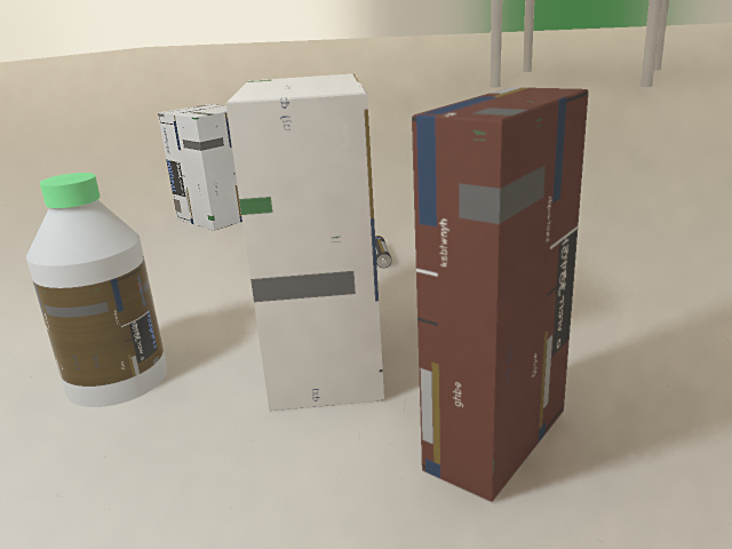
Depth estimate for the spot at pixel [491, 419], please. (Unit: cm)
27.6 centimetres
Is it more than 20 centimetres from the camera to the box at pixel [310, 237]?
Yep
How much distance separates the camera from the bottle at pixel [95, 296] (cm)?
36.0 centimetres
